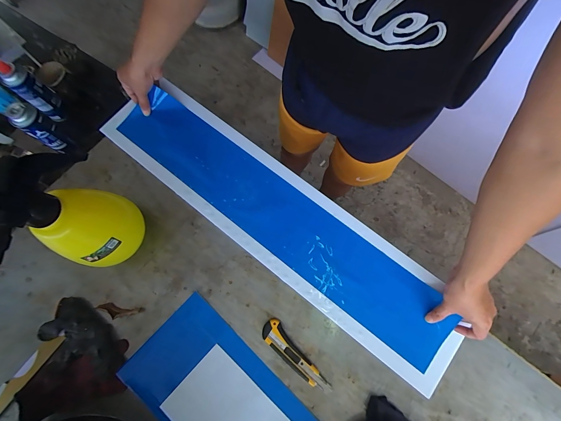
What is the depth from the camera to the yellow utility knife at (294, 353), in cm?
52.0
